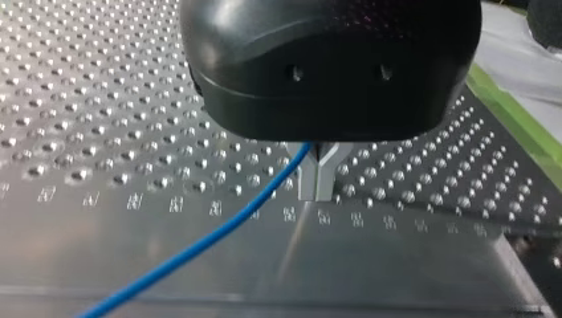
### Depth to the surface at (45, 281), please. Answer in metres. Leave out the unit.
0.160

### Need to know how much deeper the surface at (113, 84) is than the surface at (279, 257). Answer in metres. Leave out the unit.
0.081

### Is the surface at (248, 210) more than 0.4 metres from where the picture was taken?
No

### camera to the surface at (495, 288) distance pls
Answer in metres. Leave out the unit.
0.212

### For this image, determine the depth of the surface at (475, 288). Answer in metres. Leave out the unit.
0.209

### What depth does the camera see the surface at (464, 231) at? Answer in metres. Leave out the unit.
0.242

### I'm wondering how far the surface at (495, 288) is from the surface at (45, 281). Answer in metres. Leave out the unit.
0.212

